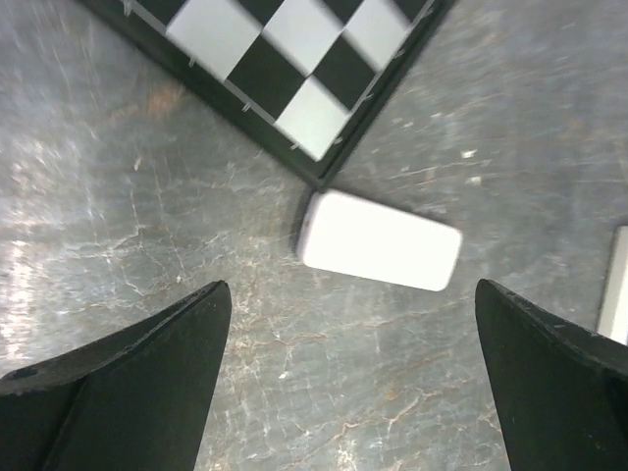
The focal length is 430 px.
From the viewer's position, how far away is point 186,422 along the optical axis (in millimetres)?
114

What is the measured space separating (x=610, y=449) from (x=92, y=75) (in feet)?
0.850

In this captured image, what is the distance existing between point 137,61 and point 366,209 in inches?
6.30

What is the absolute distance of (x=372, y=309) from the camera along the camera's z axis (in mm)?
333

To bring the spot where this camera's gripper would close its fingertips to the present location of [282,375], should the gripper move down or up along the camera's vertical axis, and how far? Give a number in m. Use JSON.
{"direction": "down", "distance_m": 0.083}

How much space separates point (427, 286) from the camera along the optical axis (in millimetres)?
334

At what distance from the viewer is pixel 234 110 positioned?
0.240 m

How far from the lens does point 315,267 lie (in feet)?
0.945

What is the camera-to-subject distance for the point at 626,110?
41.1 cm

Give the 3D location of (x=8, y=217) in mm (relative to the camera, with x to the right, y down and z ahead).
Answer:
(-153, -9, 229)

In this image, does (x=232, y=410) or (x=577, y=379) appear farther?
(x=232, y=410)

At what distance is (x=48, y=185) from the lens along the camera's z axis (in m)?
0.233

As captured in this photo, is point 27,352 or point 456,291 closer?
point 27,352

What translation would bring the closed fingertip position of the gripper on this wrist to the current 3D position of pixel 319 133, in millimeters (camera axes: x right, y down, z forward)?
(-10, -82, 114)

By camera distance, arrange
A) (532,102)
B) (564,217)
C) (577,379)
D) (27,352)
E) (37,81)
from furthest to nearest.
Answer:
(564,217) → (532,102) → (27,352) → (37,81) → (577,379)

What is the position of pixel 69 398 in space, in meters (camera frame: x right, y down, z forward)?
(-0.038, 0.025, 0.069)

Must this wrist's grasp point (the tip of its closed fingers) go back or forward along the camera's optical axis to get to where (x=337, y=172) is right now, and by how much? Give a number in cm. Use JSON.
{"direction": "forward", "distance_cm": 12.4}

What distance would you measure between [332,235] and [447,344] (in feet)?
0.571

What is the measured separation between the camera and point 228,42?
0.231 metres

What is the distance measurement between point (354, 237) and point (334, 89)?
0.098m

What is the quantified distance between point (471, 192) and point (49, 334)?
31.0 cm

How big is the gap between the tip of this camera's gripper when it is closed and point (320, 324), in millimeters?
175

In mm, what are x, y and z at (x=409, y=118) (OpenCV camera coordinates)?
(71, -87, 309)

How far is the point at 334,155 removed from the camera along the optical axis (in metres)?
0.270

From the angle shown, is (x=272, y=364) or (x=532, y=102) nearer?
(x=272, y=364)

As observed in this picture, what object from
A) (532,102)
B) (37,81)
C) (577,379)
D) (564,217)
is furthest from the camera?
(564,217)

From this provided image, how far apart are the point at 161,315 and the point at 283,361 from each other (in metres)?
0.210
